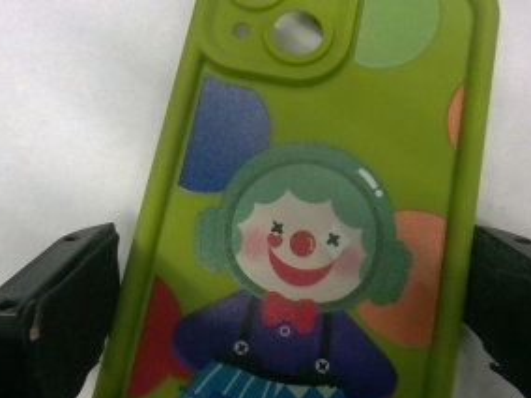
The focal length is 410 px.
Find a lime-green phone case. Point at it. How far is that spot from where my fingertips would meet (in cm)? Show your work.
Where the fingertips would meet: pixel (278, 247), depth ≈ 11.2 cm
Lime-green phone case: pixel (283, 341), depth ≈ 9.0 cm
Ahead = object depth − fingertip depth = 9.0 − 11.2 = -2.2 cm
Right of the fingertips ≈ -0.1 cm
Down from the fingertips ≈ 1.9 cm
Straight-line distance = √(ahead² + right² + down²) = √((-2.2)² + (-0.1)² + 1.9²) = 2.9 cm
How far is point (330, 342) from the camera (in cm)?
8.9
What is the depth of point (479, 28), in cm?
9.9
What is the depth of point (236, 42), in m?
0.101
